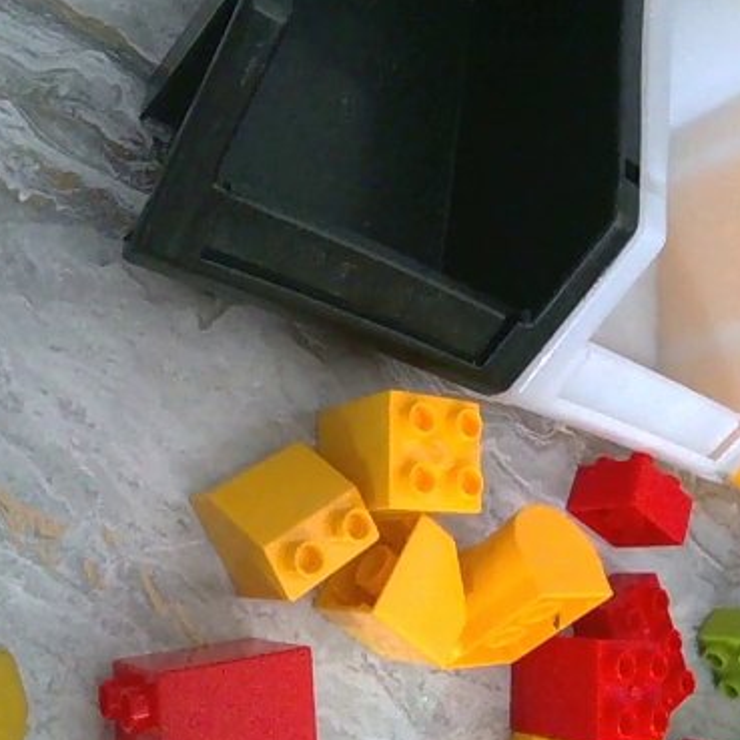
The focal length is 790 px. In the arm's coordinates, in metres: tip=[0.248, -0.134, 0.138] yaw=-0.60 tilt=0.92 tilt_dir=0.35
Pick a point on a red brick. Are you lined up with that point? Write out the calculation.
Red brick: pixel (209, 728)
Going straight down, the gripper lands at: (99, 649)
Offset right in the picture ≈ 0.016 m
Offset up in the picture ≈ -0.016 m
Picture right, in the arm's axes = (cos(yaw), sin(yaw)) = (cos(-0.60), sin(-0.60)) = (0.825, -0.565)
Picture up, in the arm's axes = (-sin(yaw), cos(yaw)) = (0.565, 0.825)
Move = offset right × picture right + offset up × picture up = 0.016 × (0.825, -0.565) + (-0.016) × (0.565, 0.825) = (0.004, -0.022) m
Target = tip + move = (0.248, -0.134) + (0.004, -0.022) = (0.252, -0.156) m
Length of the move = √(0.004² + (-0.022)²) = 0.022 m
Lined up (within 0.02 m)? 0.022 ≥ 0.02, so no
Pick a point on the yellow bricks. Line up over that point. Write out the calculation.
Yellow bricks: pixel (424, 590)
Going straight down, the gripper lands at: (99, 649)
Offset right in the picture ≈ 0.075 m
Offset up in the picture ≈ 0.015 m
Picture right, in the arm's axes = (cos(yaw), sin(yaw)) = (cos(-0.60), sin(-0.60)) = (0.825, -0.565)
Picture up, in the arm's axes = (-sin(yaw), cos(yaw)) = (0.565, 0.825)
Move = offset right × picture right + offset up × picture up = 0.075 × (0.825, -0.565) + 0.015 × (0.565, 0.825) = (0.070, -0.030) m
Target = tip + move = (0.248, -0.134) + (0.070, -0.030) = (0.318, -0.164) m
Length of the move = √(0.070² + (-0.030)²) = 0.076 m
Lined up before the move (within 0.02 m)? 0.076 ≥ 0.02, so no
